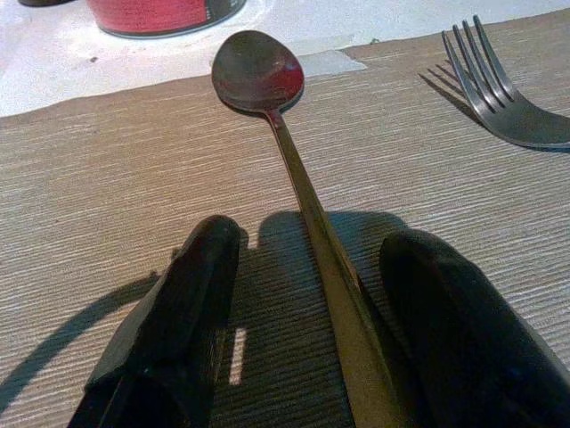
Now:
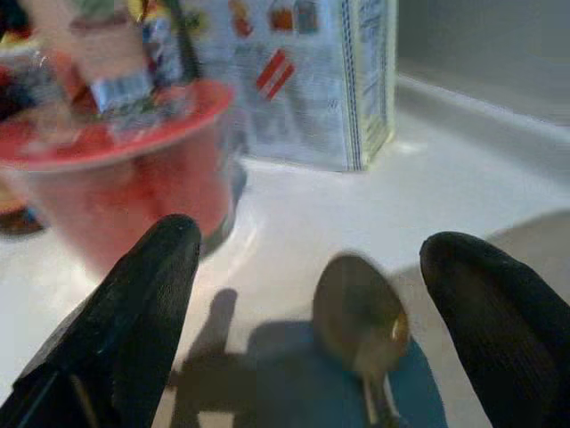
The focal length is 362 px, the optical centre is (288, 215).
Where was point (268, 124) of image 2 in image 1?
out of view
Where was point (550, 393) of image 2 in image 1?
on the gripper
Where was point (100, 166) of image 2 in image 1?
out of view
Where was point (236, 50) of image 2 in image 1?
out of view
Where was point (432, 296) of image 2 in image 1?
on the gripper
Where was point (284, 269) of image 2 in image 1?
[284, 35]
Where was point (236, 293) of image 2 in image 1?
hidden
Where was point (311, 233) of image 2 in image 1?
[317, 13]
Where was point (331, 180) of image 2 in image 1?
out of view
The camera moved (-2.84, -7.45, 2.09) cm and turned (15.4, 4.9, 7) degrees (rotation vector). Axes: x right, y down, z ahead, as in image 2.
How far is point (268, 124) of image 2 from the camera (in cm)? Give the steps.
In image 1: out of view, so can't triangulate
Estimated depth ≈ 28.6 cm
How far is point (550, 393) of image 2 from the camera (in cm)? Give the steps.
In image 1: it moves with the camera, so can't triangulate
Estimated depth ≈ 5.9 cm
